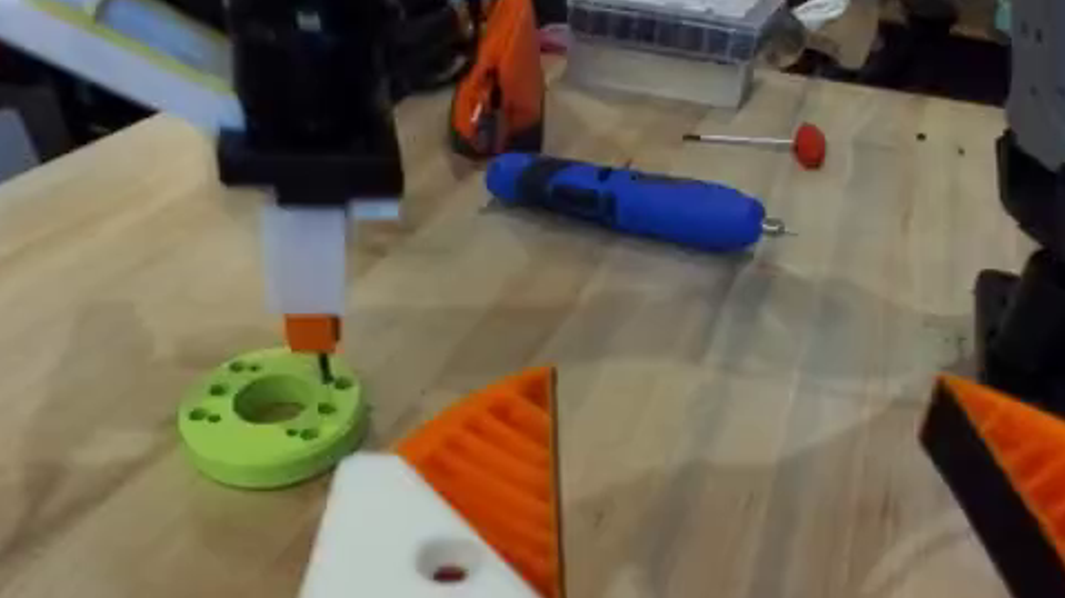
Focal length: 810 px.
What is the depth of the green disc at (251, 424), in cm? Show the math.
Actual size ~ 8.4 cm
Edge pixels: (185, 447), (358, 389)
Size in pixels = sqrt((358 - 185)**2 + (447 - 389)**2) = 182 px
Depth = focal length * actual size / size in pixels = 810 * 8.4 / 182 = 37.4 cm
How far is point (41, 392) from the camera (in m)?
0.43
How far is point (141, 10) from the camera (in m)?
0.32
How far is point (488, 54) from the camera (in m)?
0.66
